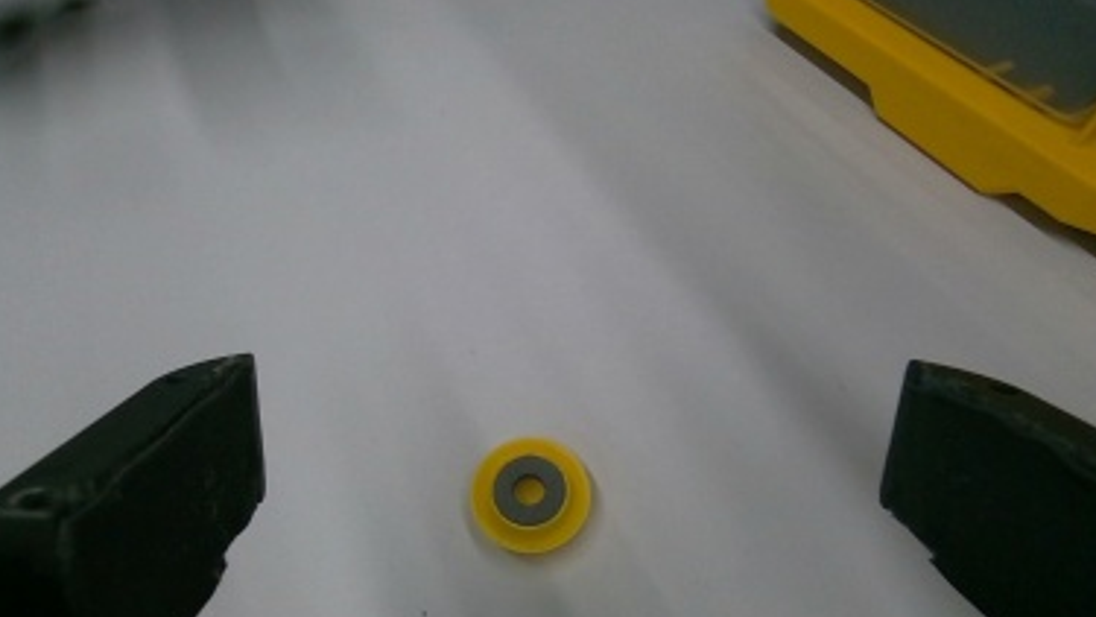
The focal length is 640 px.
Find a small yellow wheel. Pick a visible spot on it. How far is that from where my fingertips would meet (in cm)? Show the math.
Where the fingertips would meet: at (557, 364), depth ≈ 11.2 cm
Small yellow wheel: at (533, 481), depth ≈ 16.3 cm
Ahead = object depth − fingertip depth = 16.3 − 11.2 = 5.1 cm
Right of the fingertips ≈ -0.2 cm
Down from the fingertips ≈ 3.3 cm
Total distance = √(ahead² + right² + down²) = √(5.1² + (-0.2)² + 3.3²) = 6.1 cm
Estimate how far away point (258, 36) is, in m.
0.30
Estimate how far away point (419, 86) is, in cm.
26.9
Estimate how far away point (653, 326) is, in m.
0.19
